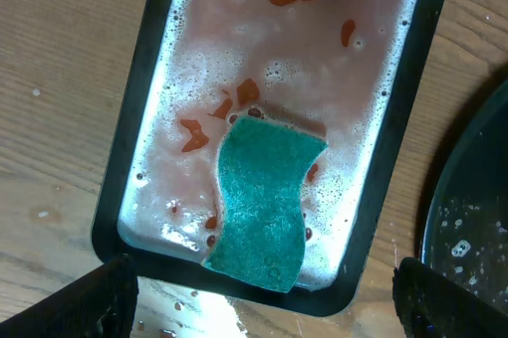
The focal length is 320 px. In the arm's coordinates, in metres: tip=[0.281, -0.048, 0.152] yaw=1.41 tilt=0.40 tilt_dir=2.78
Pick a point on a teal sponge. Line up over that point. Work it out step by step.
Teal sponge: pixel (264, 204)
Where the gripper would land: (249, 194)
Offset right in the image ≈ 0.010 m
Offset up in the image ≈ -0.007 m
Image right, in the arm's axes = (cos(yaw), sin(yaw)) = (cos(1.41), sin(1.41)) = (0.160, 0.987)
Image up, in the arm's axes = (-sin(yaw), cos(yaw)) = (-0.987, 0.160)
Move = offset right * image right + offset up * image up = 0.010 * (0.160, 0.987) + (-0.007) * (-0.987, 0.160) = (0.009, 0.009) m
New position = tip + move = (0.281, -0.048) + (0.009, 0.009) = (0.290, -0.039) m
Distance to move = sqrt(0.009^2 + 0.009^2) = 0.013 m
Lined up before the move (within 0.02 m)? 0.013 < 0.02, so yes
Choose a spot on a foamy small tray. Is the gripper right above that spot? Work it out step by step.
Foamy small tray: pixel (386, 169)
Where the gripper would land: (249, 194)
Offset right in the image ≈ 0.103 m
Offset up in the image ≈ 0.017 m
Image right, in the arm's axes = (cos(yaw), sin(yaw)) = (cos(1.41), sin(1.41)) = (0.160, 0.987)
Image up, in the arm's axes = (-sin(yaw), cos(yaw)) = (-0.987, 0.160)
Move = offset right * image right + offset up * image up = 0.103 * (0.160, 0.987) + 0.017 * (-0.987, 0.160) = (0.000, 0.104) m
New position = tip + move = (0.281, -0.048) + (0.000, 0.104) = (0.281, 0.056) m
Distance to move = sqrt(0.000^2 + 0.104^2) = 0.104 m
Lined up (within 0.02 m)? 0.104 >= 0.02, so no
